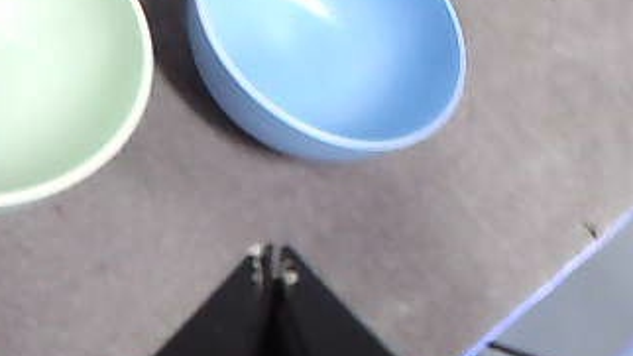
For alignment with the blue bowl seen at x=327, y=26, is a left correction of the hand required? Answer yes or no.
No
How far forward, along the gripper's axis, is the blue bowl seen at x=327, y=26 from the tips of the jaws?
33.2cm
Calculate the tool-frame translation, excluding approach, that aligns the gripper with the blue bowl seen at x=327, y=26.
Right by 2.9cm; down by 5.6cm
